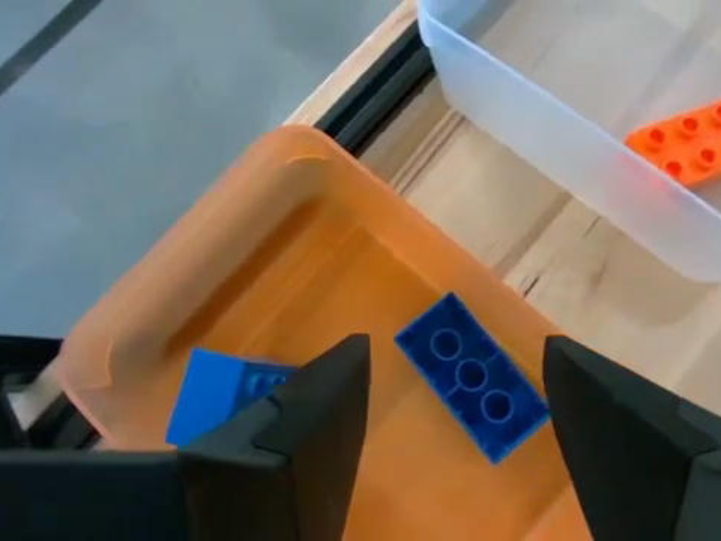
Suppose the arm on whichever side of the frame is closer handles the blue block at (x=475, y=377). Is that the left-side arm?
no
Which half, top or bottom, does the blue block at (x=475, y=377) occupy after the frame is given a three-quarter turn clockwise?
top
